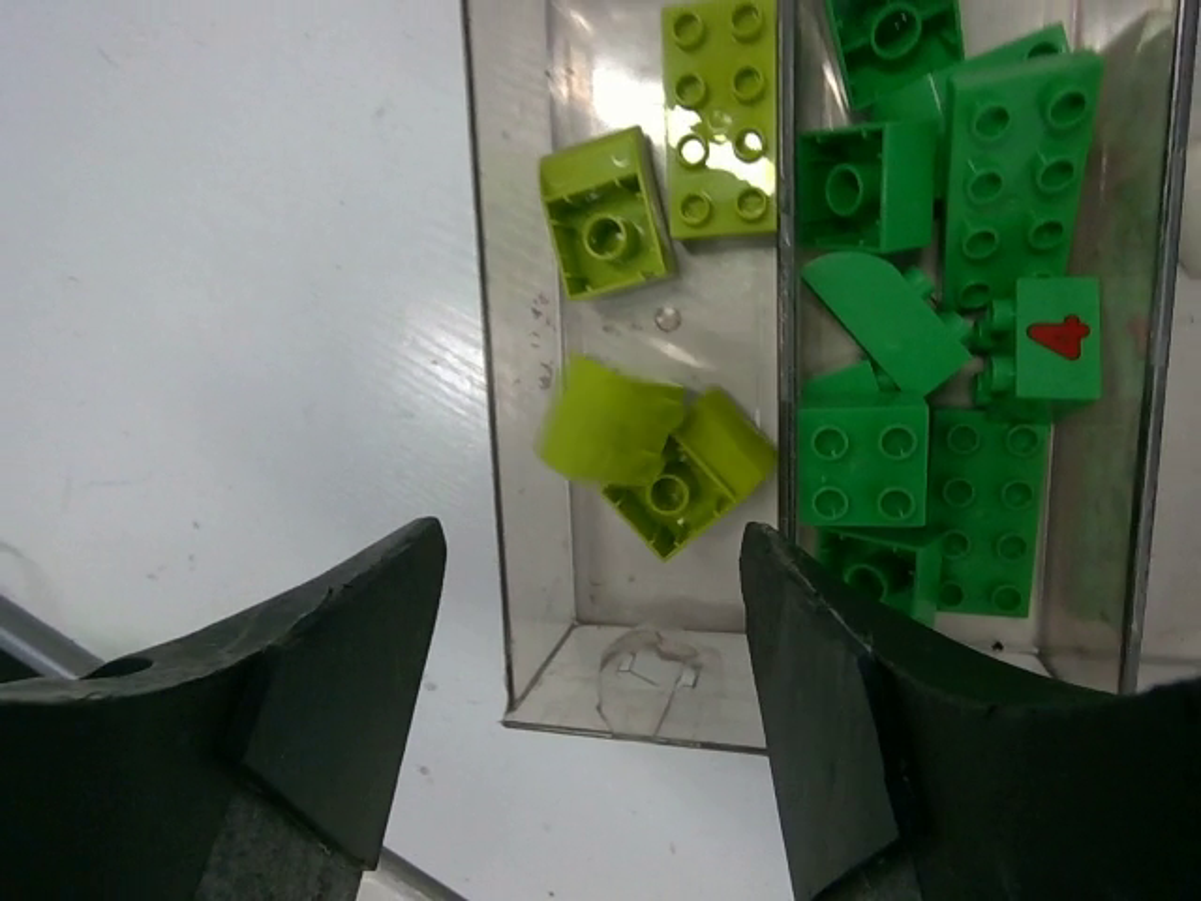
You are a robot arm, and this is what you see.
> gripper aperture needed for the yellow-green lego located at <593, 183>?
0.033 metres.
